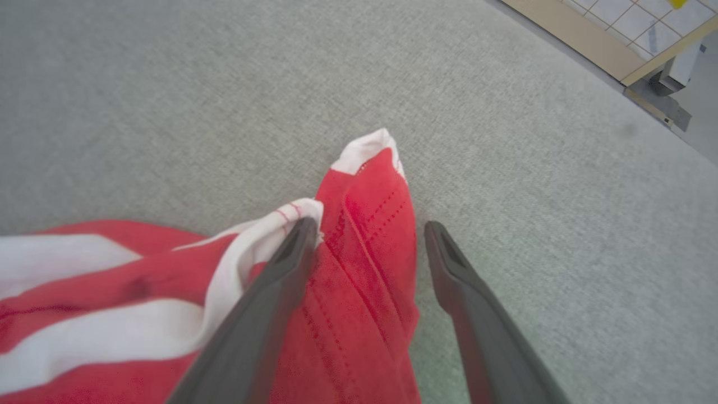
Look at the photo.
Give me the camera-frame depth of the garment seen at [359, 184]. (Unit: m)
0.11 m
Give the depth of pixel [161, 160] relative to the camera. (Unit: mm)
119 mm
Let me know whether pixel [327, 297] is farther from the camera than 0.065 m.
yep
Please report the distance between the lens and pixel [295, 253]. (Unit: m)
0.09 m
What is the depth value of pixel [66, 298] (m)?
0.09 m
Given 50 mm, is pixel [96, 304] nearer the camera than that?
nope
